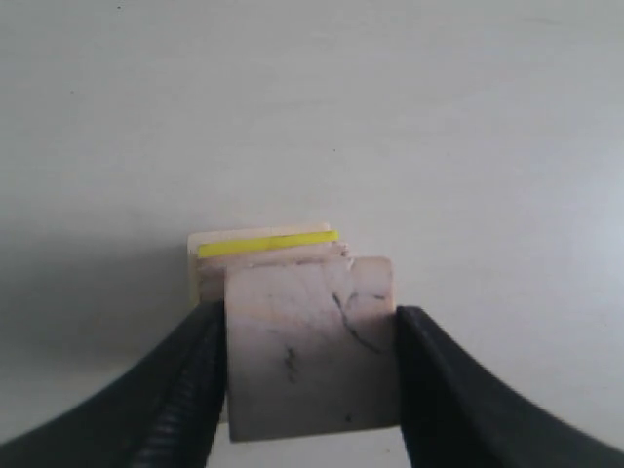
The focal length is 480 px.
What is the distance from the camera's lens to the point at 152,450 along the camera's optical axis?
67 mm

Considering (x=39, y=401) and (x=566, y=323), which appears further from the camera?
(x=566, y=323)

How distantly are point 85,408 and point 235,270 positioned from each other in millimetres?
43

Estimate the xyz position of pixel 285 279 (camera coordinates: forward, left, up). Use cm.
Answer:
(10.8, 0.6, -1.5)

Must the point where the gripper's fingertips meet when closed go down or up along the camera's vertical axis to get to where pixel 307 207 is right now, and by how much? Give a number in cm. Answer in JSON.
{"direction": "up", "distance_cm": 3.5}

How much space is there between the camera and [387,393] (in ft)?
0.355

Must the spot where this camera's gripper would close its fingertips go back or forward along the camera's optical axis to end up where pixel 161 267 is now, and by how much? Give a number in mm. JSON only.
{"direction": "forward", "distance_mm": 204}

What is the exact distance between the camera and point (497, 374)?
1.169 ft

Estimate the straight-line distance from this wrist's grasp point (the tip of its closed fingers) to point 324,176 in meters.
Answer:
0.239

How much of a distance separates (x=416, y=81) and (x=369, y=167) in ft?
0.262

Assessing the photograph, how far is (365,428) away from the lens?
0.351 feet

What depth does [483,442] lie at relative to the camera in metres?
0.066

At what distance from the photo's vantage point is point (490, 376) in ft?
0.282

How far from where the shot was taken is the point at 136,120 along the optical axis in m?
0.333

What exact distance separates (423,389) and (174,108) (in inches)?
11.49

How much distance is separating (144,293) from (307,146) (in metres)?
0.152

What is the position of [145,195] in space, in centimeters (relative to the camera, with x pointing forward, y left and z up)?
(32.8, 11.2, 1.1)

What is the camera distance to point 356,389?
0.107 meters

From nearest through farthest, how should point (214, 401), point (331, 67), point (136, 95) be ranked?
point (214, 401), point (136, 95), point (331, 67)

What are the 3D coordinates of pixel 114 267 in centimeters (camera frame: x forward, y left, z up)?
(31.9, 12.9, -3.7)

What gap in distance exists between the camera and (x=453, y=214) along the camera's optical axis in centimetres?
36.6

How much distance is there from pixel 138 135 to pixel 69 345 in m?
0.144

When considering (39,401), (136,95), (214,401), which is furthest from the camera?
(136,95)

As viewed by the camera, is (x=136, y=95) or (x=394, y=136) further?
(x=394, y=136)

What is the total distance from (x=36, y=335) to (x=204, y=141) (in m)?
0.164

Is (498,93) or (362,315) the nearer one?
(362,315)

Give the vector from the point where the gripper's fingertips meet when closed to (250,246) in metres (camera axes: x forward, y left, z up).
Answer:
(0.080, 0.027, 0.018)
